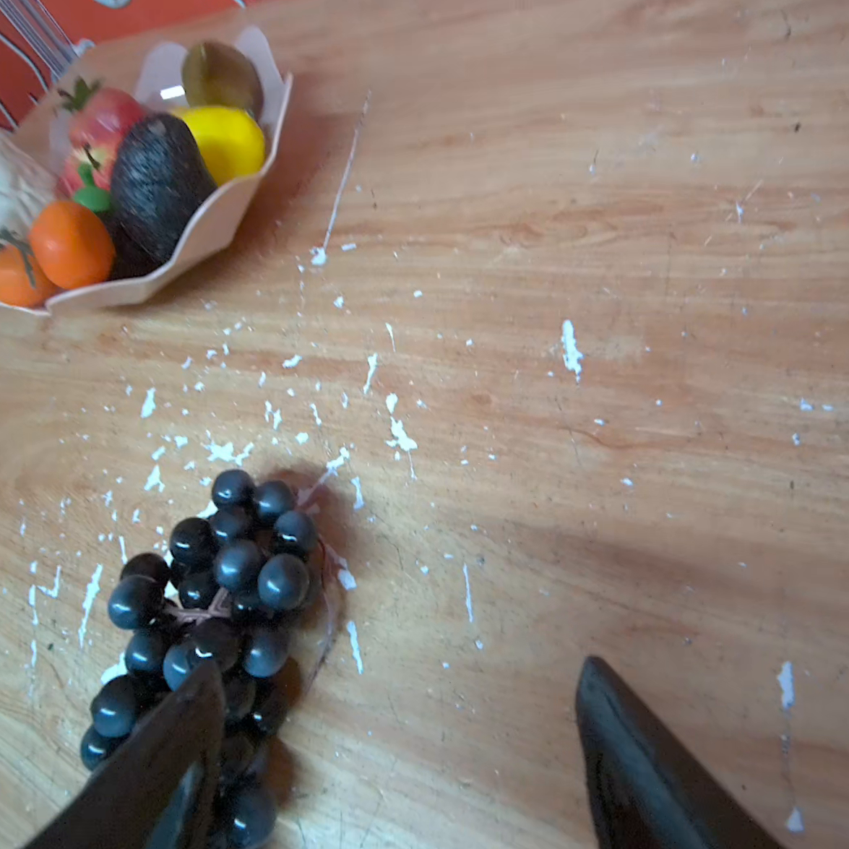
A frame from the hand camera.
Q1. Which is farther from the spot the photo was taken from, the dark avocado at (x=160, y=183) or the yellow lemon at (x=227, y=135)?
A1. The yellow lemon is further away.

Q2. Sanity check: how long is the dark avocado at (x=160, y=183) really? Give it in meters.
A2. I'd say 0.065 m.

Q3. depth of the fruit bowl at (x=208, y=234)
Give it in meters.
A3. Its depth is about 0.294 m.

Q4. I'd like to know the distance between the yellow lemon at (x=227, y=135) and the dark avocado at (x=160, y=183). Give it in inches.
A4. About 2.9 in, straight-line.

